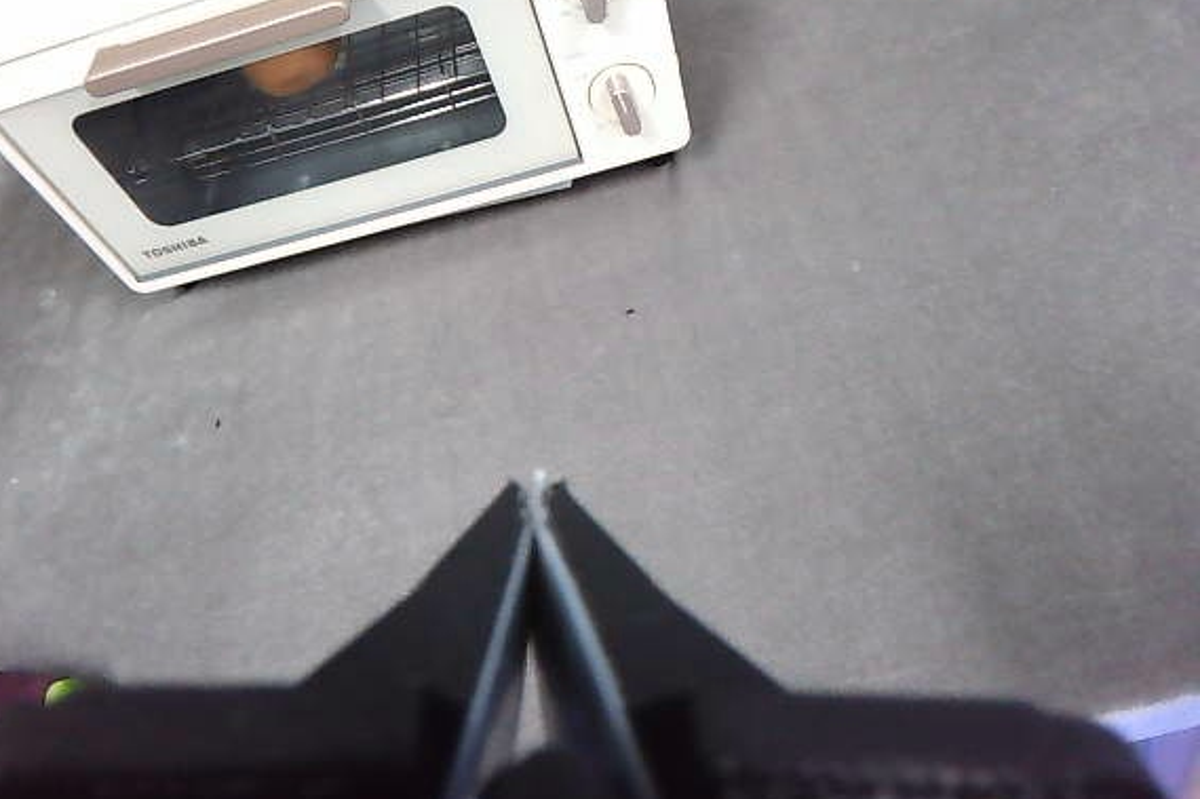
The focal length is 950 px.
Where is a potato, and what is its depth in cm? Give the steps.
Pixel: (289, 70)
Opposite edges: (254, 85), (336, 60)
Span in the image = √((336 − 254)² + (85 − 60)²) = 86 px
Actual span ≈ 4.6 cm
Depth = focal length × actual span ÷ span in the image = 950 × 4.6 ÷ 86 = 50.8 cm
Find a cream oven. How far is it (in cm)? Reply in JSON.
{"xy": [325, 91], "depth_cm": 50.9}
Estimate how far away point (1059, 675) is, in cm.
36.3
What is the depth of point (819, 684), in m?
0.38
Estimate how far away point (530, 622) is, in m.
0.12
